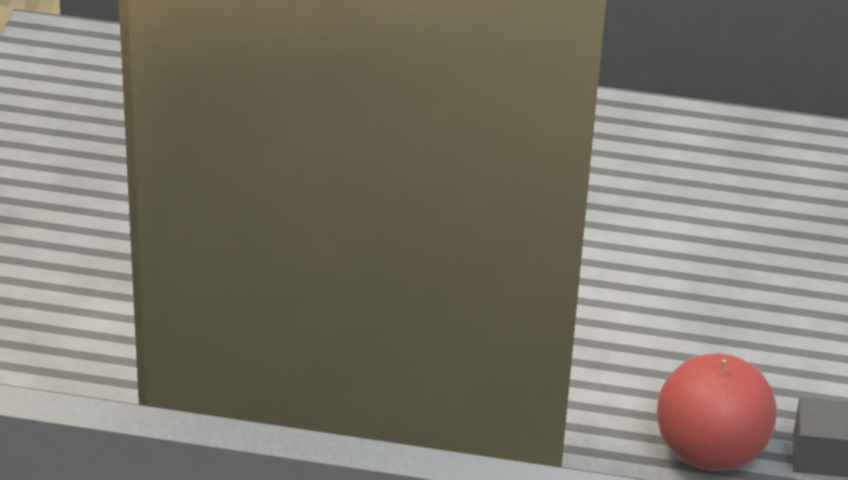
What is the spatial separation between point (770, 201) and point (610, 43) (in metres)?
0.322

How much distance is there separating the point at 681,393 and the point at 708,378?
0.82 inches

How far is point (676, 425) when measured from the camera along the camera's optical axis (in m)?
1.814

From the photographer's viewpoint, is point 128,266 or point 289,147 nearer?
point 289,147

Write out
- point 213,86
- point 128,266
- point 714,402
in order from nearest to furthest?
point 213,86
point 714,402
point 128,266

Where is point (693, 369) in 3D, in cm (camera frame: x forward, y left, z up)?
(182.2, -18.4, -8.8)

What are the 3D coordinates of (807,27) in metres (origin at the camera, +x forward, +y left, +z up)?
(2.299, -0.330, 0.183)

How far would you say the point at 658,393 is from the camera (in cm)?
190.8

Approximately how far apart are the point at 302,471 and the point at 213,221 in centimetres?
20.8

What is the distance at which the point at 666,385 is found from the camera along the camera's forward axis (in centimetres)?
183.2

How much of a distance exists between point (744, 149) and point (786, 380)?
0.267 m

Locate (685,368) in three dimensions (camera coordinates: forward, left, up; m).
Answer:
(1.827, -0.179, -0.088)

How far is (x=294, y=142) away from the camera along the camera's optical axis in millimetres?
1387

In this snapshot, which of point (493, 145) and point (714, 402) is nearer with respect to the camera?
point (493, 145)

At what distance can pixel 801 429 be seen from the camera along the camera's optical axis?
183.0cm

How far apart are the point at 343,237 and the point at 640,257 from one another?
624 millimetres

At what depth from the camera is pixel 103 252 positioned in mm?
2005

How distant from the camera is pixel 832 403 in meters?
1.851

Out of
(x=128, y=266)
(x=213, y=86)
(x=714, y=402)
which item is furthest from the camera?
(x=128, y=266)

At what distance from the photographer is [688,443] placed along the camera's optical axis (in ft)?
5.943

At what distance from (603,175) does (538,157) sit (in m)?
0.687

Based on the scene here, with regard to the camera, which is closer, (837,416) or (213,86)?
(213,86)

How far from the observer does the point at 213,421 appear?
4.155ft
